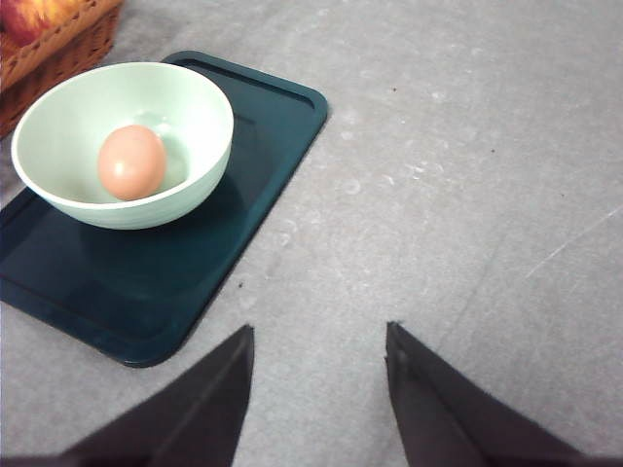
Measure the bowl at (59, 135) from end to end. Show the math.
True size ~ 13.0 cm
Edge pixels: (12, 145), (230, 145)
Size in pixels = 230 - 12 = 218 px
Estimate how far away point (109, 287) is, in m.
0.284
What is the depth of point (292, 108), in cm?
38.7
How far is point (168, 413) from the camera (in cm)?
7.8
